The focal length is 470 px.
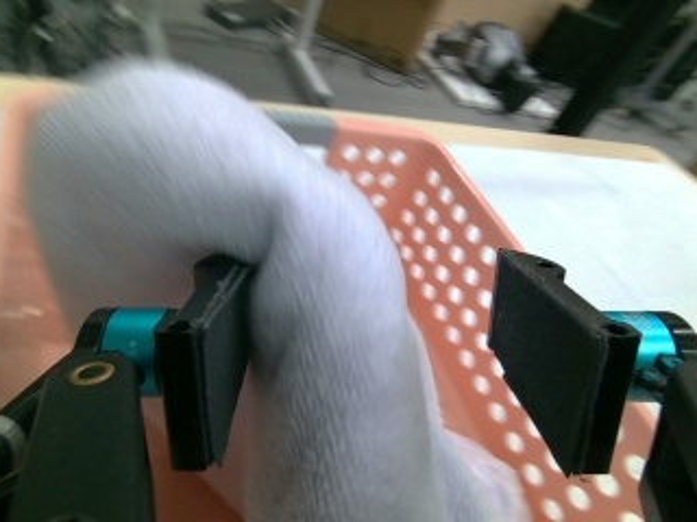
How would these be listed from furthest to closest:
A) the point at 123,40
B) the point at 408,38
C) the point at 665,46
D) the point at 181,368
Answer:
the point at 665,46, the point at 408,38, the point at 123,40, the point at 181,368

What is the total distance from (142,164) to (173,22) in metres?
2.137

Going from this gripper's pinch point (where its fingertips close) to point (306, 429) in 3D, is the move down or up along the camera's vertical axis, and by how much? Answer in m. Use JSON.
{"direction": "down", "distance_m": 0.022}

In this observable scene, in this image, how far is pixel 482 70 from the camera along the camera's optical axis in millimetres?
2469

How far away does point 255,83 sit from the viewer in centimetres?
176.8

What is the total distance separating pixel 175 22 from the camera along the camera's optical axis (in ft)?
6.165

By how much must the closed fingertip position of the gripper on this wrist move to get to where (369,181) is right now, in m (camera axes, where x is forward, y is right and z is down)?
(0.166, 0.007, -0.054)

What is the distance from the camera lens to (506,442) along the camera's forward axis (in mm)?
227

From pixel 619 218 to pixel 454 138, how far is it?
0.612 feet

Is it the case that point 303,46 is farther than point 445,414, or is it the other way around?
point 303,46

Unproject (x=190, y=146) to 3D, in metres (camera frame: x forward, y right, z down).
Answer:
(0.083, -0.028, -0.020)

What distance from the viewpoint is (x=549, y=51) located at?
2.878 meters

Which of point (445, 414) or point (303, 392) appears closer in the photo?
point (303, 392)

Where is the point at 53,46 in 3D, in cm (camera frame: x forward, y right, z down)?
(130.5, -84.6, -61.5)

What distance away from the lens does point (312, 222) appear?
83mm

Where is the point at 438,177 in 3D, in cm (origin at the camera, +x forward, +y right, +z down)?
(26.7, 5.0, -4.7)

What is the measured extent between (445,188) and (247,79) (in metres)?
1.700

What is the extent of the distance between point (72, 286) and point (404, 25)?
2.404m

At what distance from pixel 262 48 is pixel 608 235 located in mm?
1875

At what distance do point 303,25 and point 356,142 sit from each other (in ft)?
6.191

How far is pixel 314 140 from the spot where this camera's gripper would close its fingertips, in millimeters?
154

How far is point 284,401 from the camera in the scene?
8.3cm

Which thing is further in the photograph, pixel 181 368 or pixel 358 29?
pixel 358 29

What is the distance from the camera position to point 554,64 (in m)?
2.889

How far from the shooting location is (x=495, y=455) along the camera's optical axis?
0.230 m

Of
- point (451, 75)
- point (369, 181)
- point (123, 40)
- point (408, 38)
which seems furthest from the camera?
point (451, 75)

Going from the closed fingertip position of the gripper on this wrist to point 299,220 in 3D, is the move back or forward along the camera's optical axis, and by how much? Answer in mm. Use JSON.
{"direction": "back", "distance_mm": 31}
